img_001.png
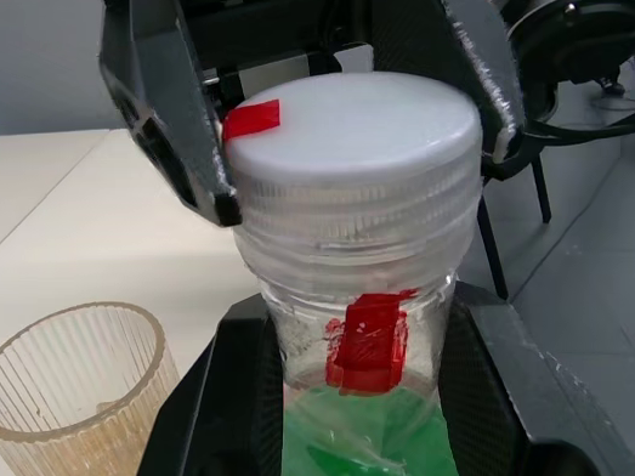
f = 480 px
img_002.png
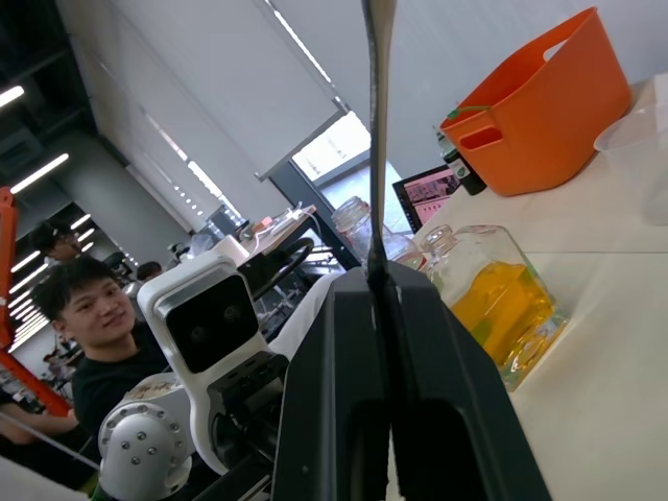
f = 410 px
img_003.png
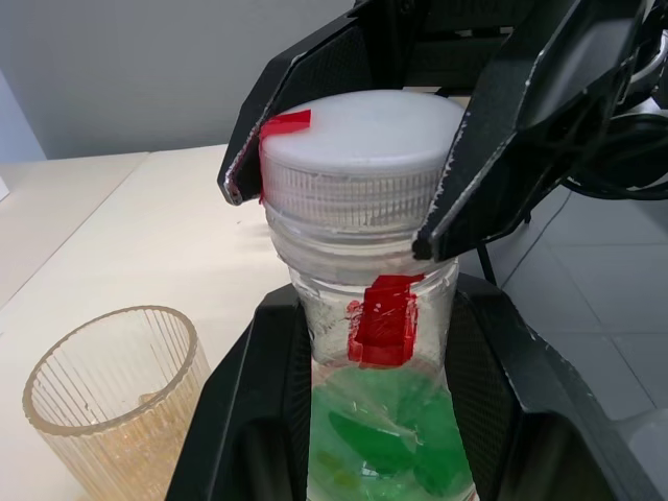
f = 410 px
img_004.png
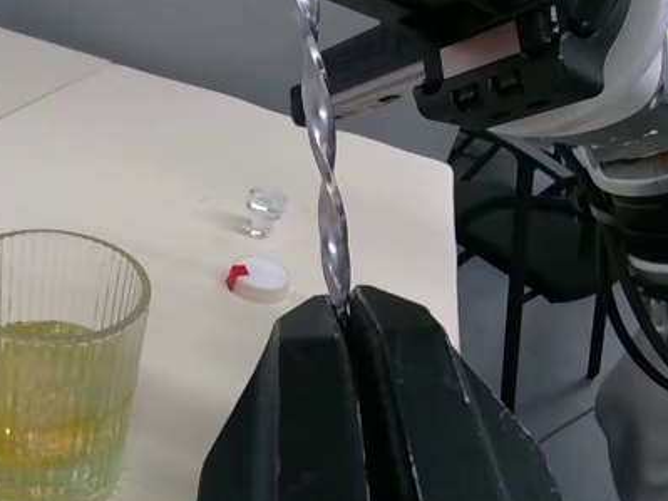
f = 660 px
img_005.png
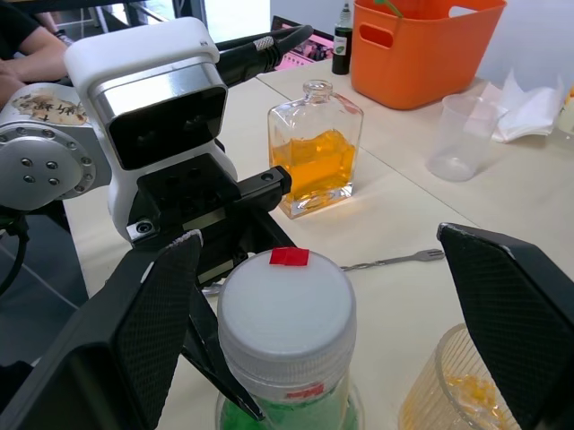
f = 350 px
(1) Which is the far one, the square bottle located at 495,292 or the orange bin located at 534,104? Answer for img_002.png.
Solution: The orange bin
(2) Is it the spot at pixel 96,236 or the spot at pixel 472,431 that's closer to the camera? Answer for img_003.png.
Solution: The spot at pixel 472,431
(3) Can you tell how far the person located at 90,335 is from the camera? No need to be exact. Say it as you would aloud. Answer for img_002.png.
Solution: Thirty-seven inches
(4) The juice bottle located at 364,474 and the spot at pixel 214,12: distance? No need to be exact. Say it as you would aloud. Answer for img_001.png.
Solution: Four inches
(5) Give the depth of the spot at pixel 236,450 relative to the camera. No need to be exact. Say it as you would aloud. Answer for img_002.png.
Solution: Seven inches
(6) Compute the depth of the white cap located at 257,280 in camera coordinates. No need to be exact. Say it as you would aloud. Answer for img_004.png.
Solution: Sixteen inches
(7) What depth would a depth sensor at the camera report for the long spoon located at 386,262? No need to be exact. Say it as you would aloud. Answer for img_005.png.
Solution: Fourteen inches
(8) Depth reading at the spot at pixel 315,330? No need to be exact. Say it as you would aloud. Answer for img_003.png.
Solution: Three inches
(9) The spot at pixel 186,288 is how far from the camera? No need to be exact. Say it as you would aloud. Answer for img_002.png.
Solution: Seven inches
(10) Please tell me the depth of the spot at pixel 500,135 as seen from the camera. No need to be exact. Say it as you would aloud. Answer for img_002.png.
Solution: Twenty-one inches
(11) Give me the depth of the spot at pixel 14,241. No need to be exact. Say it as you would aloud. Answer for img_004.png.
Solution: Ten inches
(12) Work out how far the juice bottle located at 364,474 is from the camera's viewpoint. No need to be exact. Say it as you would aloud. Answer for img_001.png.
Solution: Four inches
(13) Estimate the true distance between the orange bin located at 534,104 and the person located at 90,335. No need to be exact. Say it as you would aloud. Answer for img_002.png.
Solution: Thirty-nine inches
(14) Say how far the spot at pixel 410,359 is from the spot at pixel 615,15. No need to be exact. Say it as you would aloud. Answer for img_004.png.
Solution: Five inches
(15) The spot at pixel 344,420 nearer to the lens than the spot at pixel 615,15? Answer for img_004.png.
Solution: Yes
